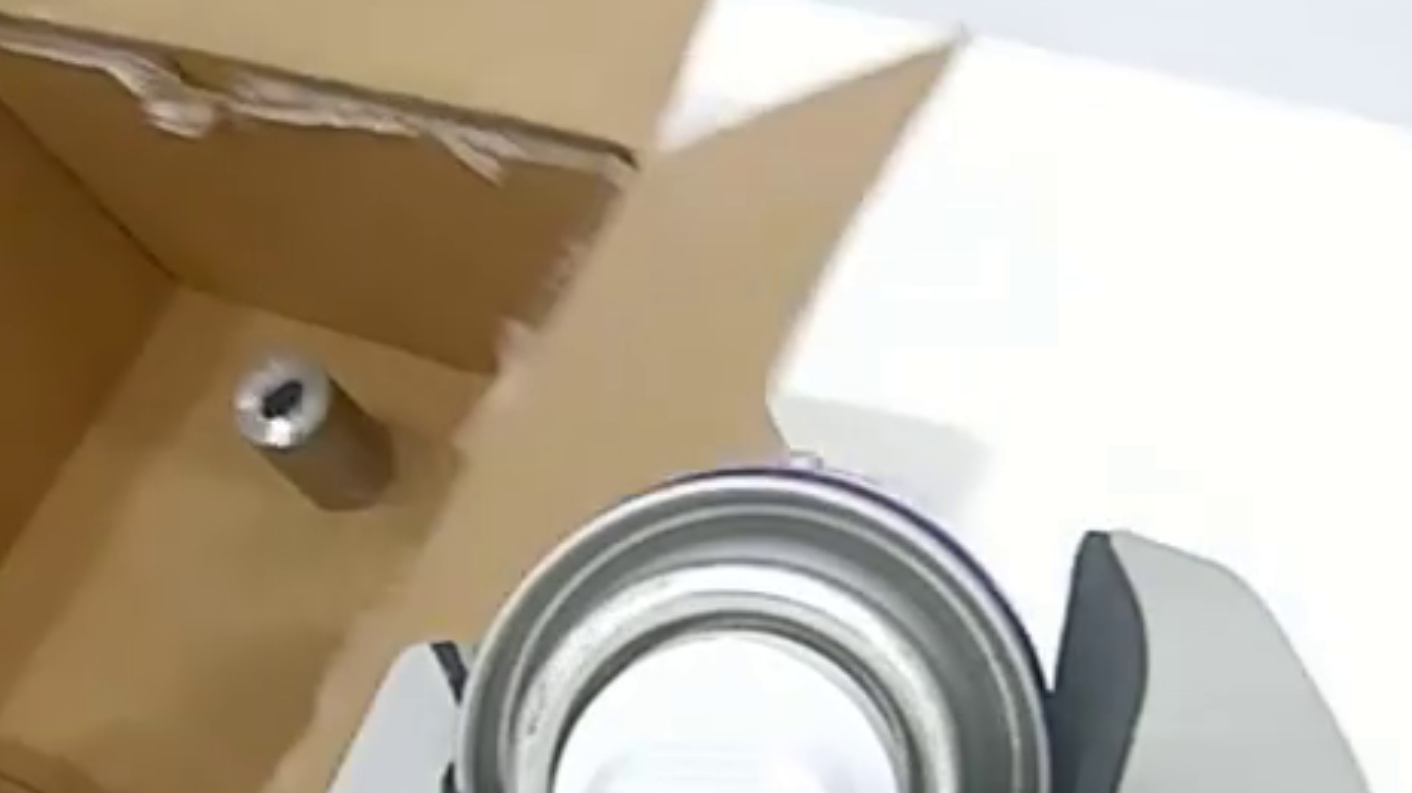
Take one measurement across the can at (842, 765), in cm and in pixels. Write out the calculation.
Real span ≈ 4.5 cm
Endpoints: (458, 765), (1050, 765)
Apparent span = 1050 - 458 = 592 px
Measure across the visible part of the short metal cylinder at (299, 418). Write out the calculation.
Real span ≈ 6.5 cm
Endpoints: (248, 373), (384, 495)
Apparent span = √((384 - 248)² + (495 - 373)²) = 183 px
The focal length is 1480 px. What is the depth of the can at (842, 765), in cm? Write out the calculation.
Depth = focal length × real span / apparent span = 1480 × 4.5 / 592 = 11.2 cm
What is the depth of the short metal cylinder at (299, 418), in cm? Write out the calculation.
Depth = focal length × real span / apparent span = 1480 × 6.5 / 183 = 52.6 cm
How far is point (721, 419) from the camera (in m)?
0.332
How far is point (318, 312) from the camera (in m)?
0.585
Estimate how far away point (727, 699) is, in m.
0.108
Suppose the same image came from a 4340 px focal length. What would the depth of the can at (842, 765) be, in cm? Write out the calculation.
Depth = focal length × real span / apparent span = 4340 × 4.5 / 592 = 33.0 cm
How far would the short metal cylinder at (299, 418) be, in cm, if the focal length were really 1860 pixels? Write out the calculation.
Depth = focal length × real span / apparent span = 1860 × 6.5 / 183 = 66.1 cm
